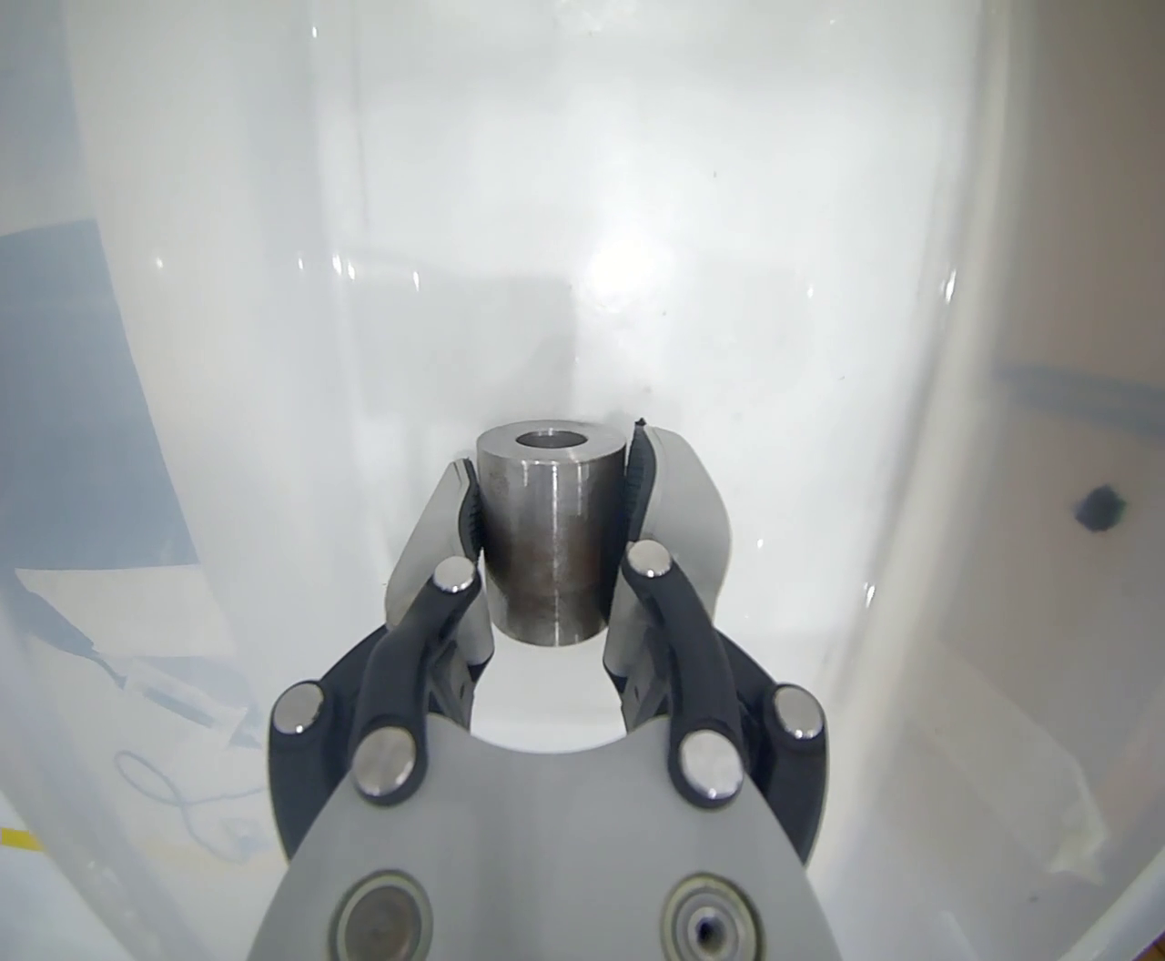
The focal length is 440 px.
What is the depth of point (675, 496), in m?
0.100
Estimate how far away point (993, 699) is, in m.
0.120
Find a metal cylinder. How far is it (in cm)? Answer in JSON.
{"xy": [552, 479], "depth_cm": 9.9}
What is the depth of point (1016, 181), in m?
0.102
